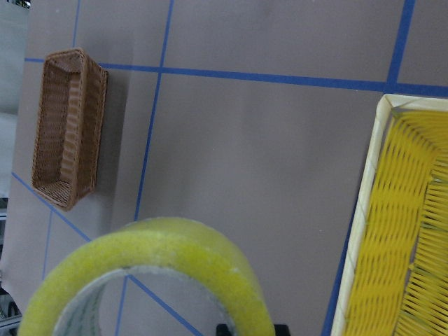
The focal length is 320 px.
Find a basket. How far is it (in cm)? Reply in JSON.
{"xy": [73, 80], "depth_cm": 75.9}
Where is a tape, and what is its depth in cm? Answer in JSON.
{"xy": [184, 246], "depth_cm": 10.8}
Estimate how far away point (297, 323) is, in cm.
39.7
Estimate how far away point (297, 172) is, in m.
0.416
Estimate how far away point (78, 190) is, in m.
0.663
